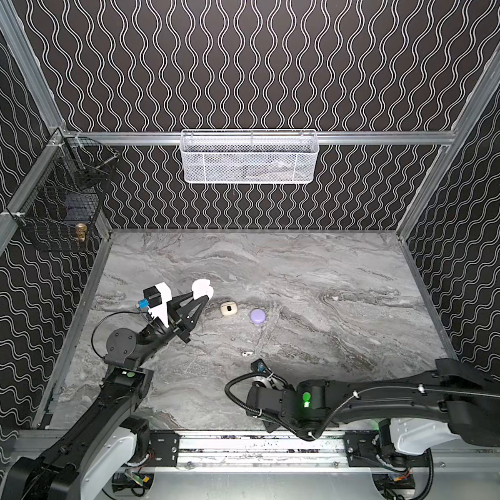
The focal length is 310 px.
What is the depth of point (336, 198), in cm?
115.0
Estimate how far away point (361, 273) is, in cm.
110.8
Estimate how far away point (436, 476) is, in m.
0.71
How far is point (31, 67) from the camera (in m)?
0.78
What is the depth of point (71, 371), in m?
0.90
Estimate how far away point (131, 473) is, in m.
0.73
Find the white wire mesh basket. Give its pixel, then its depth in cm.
(208, 157), 103.9 cm
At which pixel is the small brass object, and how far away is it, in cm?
(81, 228), 83.1 cm
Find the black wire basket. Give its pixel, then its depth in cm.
(57, 208), 95.2 cm
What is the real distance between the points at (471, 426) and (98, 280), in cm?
106.5
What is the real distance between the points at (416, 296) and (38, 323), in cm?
116.0
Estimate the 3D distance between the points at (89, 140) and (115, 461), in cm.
84.6
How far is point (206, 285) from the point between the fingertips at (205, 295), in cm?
2.3
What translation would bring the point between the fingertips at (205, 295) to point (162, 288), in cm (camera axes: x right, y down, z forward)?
-7.5, -2.2, -8.8
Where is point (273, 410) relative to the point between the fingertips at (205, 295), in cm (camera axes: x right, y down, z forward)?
14.0, 20.1, -12.5
